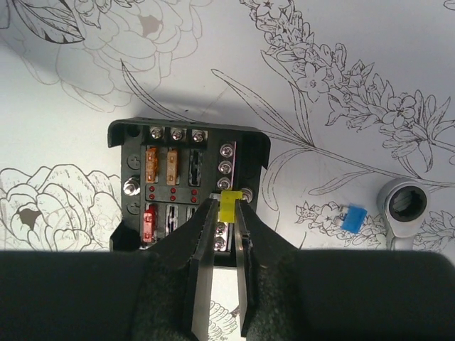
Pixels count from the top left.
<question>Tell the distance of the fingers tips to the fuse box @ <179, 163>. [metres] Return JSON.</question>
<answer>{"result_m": 0.035}</answer>
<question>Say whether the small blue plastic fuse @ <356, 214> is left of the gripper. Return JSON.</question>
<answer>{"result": false}</answer>
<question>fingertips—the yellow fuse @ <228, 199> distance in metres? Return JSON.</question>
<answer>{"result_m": 0.016}</answer>
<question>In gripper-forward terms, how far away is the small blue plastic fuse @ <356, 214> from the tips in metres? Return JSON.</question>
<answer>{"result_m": 0.021}</answer>
